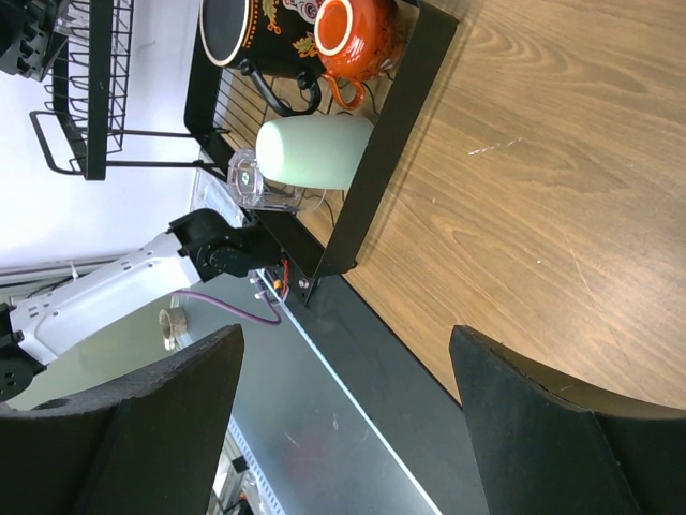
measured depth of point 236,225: 72.6 cm.
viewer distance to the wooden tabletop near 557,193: 32.8 cm.
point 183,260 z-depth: 50.9 cm.
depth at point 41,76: 40.1 cm.
